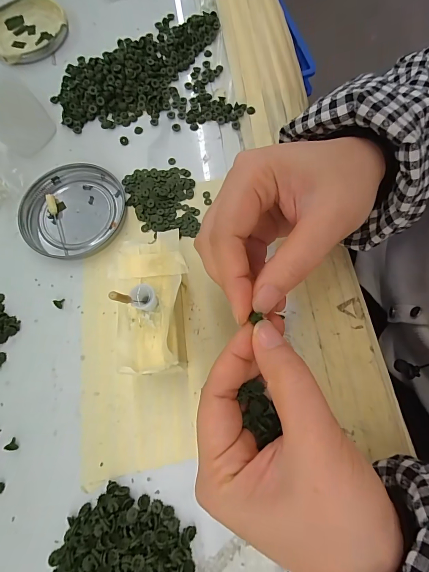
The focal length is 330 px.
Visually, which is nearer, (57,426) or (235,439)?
(235,439)

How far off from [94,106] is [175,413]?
259 millimetres

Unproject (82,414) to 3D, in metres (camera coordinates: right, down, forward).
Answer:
(-0.085, 0.082, 0.219)

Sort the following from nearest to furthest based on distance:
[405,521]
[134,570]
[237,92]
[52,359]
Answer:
1. [405,521]
2. [134,570]
3. [52,359]
4. [237,92]

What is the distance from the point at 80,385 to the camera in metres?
0.22

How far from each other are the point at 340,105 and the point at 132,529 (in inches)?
10.41

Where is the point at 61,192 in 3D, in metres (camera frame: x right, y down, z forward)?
(-0.123, -0.076, 0.266)

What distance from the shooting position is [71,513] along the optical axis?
0.663 ft

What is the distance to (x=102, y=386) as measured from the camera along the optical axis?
8.76 inches

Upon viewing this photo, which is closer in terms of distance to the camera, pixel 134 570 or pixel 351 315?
pixel 134 570

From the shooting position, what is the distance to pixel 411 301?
29.3cm

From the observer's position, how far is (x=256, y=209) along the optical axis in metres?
0.16

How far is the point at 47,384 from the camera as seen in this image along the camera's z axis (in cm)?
22.6

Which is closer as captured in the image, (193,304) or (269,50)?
(193,304)

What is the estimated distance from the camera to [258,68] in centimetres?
27.9

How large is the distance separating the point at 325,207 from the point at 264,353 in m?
0.08

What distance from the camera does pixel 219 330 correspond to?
22.6cm

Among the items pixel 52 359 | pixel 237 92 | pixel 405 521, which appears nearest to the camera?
pixel 405 521

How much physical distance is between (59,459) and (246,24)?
38.5 centimetres

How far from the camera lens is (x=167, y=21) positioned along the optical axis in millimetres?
313

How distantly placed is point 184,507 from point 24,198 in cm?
24.1

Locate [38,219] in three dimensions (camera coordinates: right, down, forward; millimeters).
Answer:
(-136, -52, 258)

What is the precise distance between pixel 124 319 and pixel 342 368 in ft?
0.47
